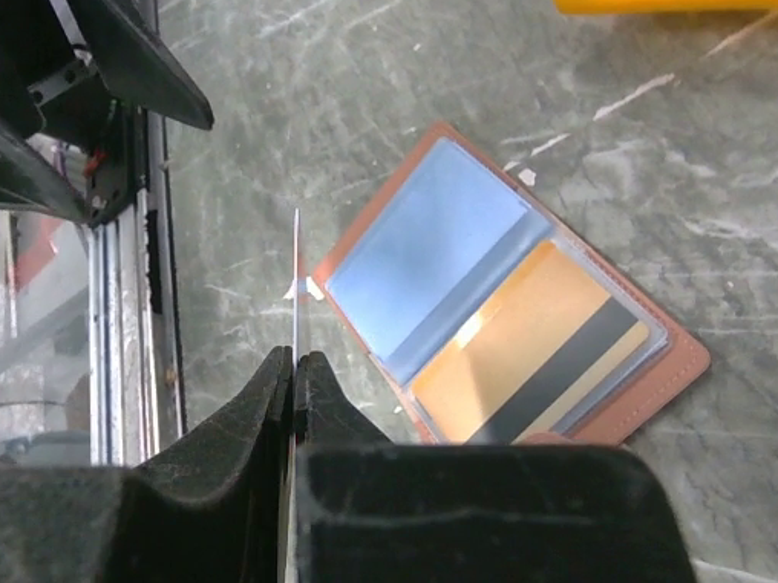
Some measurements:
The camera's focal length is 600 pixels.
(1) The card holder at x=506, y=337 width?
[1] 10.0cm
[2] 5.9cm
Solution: [1]
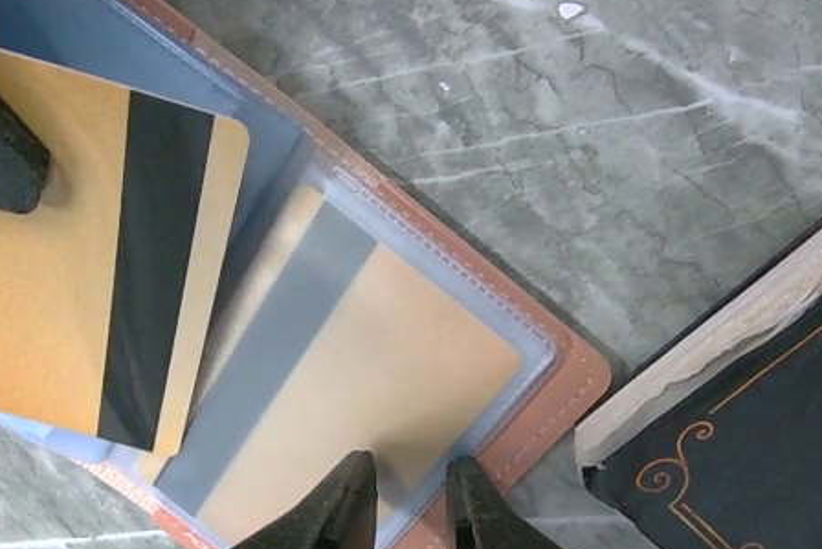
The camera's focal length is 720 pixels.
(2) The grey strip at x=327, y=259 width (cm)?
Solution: 1.2cm.
